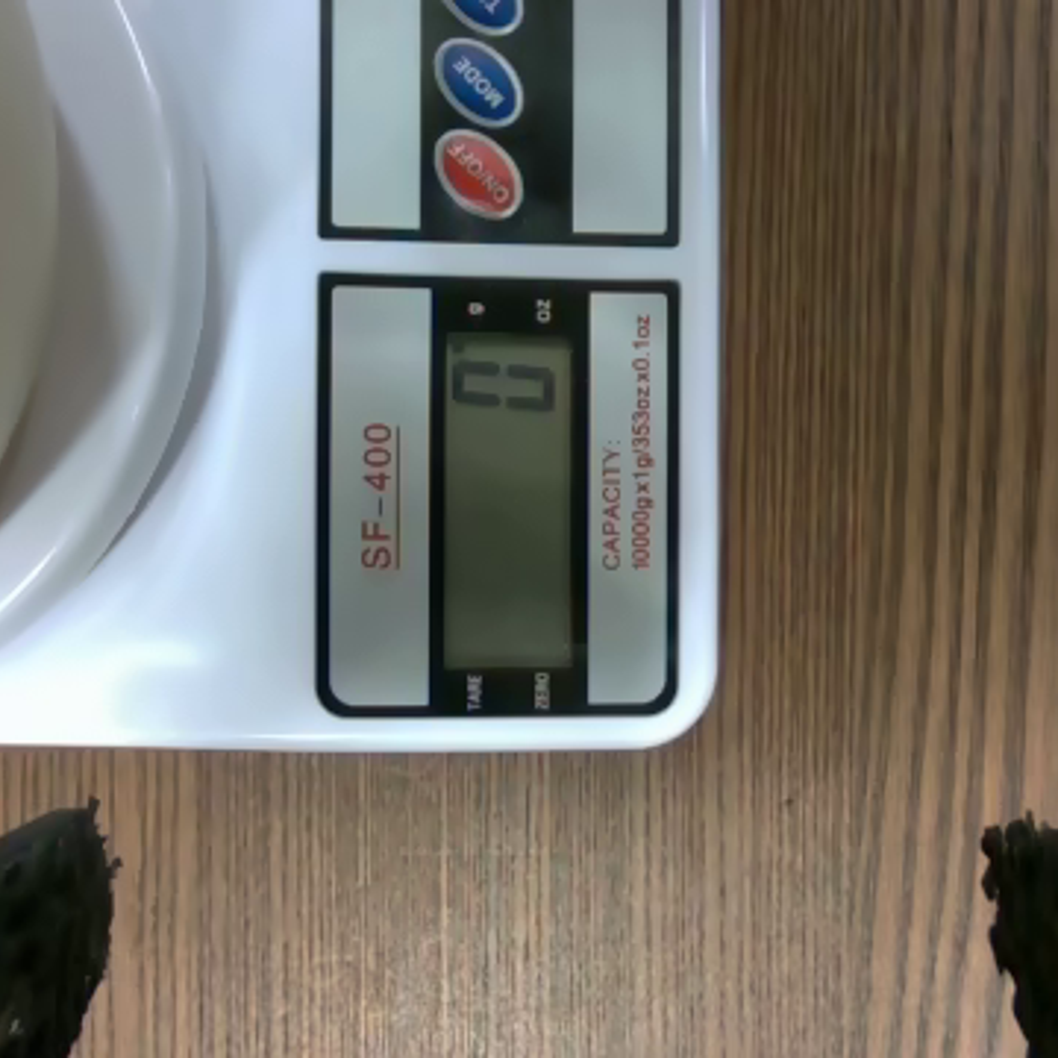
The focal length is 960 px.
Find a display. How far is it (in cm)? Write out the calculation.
Position in the image: (509, 368)
Endpoints: (505, 669), (511, 337)
Size in pixels = √((511 − 505)² + (669 − 337)²) = 332 px
Real size ≈ 5.1 cm
Distance from the camera = focal length × real size ÷ size in pixels = 960 × 5.1 ÷ 332 = 14.7 cm
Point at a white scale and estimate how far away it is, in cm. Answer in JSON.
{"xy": [342, 539], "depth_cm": 14.6}
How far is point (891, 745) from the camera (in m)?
0.164
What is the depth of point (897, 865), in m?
0.164
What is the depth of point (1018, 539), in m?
0.163
